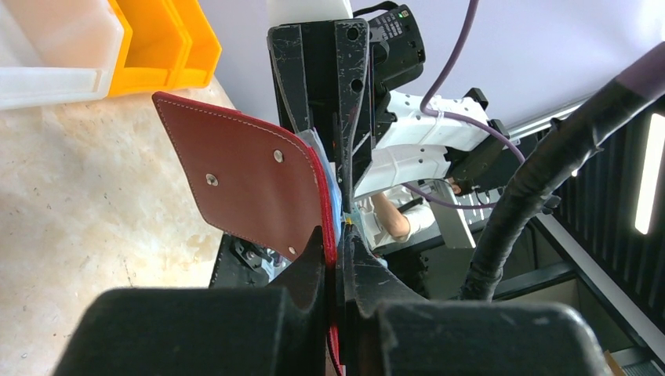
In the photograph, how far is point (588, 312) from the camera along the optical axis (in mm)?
3711

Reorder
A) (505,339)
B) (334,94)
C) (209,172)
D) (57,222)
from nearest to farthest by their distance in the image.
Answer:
(505,339) < (209,172) < (334,94) < (57,222)

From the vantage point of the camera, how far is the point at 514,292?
4173mm

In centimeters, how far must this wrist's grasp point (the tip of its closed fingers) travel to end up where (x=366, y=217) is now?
137.4

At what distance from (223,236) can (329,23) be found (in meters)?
0.35

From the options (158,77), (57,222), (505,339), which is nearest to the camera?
(505,339)

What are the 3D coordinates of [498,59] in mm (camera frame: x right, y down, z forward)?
(362, -290, 761)

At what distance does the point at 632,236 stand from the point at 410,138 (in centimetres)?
371.2

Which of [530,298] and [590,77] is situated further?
[530,298]

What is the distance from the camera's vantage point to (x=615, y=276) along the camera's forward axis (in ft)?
11.55

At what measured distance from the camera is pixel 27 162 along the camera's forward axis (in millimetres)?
252

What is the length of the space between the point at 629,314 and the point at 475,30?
4.03 m

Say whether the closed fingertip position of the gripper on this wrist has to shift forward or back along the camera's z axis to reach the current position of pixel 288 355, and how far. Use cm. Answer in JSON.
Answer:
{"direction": "back", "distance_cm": 11.2}

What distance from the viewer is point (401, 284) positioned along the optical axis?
3.34 inches

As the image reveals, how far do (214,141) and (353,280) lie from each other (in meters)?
0.12

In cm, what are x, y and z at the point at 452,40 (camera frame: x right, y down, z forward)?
(24.9, -32.1, 73.1)

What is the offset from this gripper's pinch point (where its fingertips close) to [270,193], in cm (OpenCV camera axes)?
(-3.4, -1.7, 2.4)

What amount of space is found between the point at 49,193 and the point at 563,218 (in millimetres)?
4893

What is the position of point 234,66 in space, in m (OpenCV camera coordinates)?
(-0.220, -0.258, 0.717)

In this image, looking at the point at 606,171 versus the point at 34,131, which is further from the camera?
the point at 606,171

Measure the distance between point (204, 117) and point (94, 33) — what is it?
212 millimetres

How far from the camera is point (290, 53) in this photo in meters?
0.22

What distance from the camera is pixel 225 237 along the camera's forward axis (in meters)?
0.48

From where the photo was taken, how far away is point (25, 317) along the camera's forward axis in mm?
214

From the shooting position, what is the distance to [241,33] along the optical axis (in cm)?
68.2

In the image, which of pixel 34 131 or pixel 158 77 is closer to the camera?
pixel 34 131

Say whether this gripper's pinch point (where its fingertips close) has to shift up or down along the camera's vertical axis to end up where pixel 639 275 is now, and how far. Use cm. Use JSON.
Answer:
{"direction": "down", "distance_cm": 79.7}
